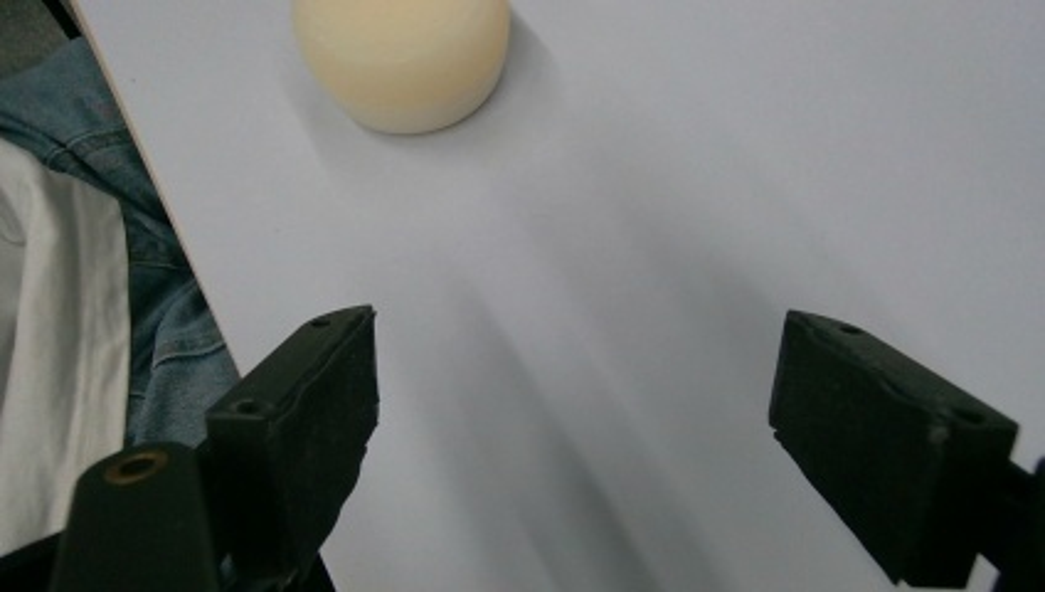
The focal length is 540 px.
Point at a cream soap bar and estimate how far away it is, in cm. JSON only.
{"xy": [405, 55], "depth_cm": 15.0}
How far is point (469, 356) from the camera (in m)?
0.15
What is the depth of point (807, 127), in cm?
16.9
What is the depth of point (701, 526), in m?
0.14
